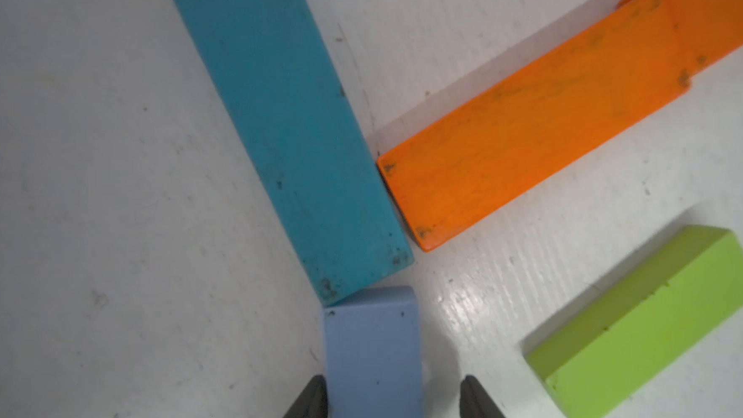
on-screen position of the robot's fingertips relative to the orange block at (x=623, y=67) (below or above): below
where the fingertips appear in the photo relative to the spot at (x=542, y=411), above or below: above
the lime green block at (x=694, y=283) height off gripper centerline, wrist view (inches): 1.3 up
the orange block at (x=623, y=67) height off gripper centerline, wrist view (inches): 3.5 up
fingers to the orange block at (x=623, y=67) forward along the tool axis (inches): 1.0
